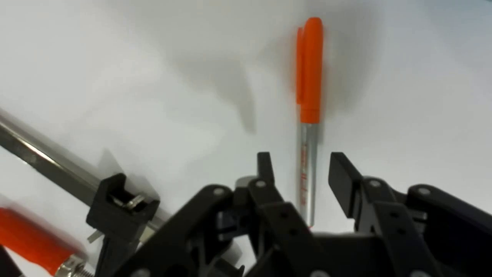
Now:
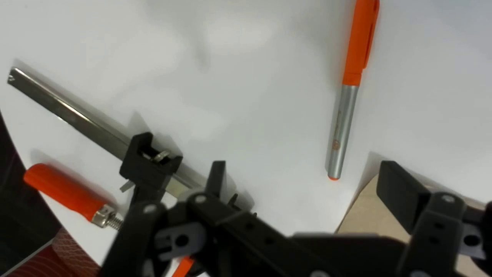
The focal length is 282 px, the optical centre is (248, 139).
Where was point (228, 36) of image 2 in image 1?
[209, 67]
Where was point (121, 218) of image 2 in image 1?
[91, 270]
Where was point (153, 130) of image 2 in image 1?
[126, 171]
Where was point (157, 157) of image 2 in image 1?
[129, 204]
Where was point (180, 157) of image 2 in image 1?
[157, 201]
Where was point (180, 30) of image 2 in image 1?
[155, 60]
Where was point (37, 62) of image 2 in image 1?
out of view
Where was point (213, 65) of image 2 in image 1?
[193, 99]
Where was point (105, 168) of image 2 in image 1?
[73, 214]
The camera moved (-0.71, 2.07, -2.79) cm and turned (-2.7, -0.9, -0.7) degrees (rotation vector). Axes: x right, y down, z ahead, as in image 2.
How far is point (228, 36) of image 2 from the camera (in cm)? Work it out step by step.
Match in image 1: (209, 67)
Lens distortion: small
Without the rotation = (209, 67) rotated by (2.7, 0.9, 0.7) degrees = (214, 52)
Parallax in y = 52 − 36 = 16 px
Pixels from centre = 52 − 139 = -87 px
Depth = (focal length × move down − pixels from centre × move ahead) / parallax = (282 × 2.07 − (-87) × (-2.79)) / 16 = (583.74 − 242.73) / 16 = 341.01 / 16 = 21.3 cm
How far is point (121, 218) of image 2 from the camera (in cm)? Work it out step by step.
Match in image 1: (91, 270)
Lens distortion: small
Without the rotation = (91, 270) rotated by (2.7, 0.9, 0.7) degrees = (98, 251)
Parallax in y = 251 − 218 = 33 px
Pixels from centre = 251 − 139 = 112 px
Depth = (focal length × move down − pixels from centre × move ahead) / parallax = (282 × 2.07 − 112 × (-2.79)) / 33 = (583.74 − (-312.48)) / 33 = 896.22 / 33 = 27.2 cm
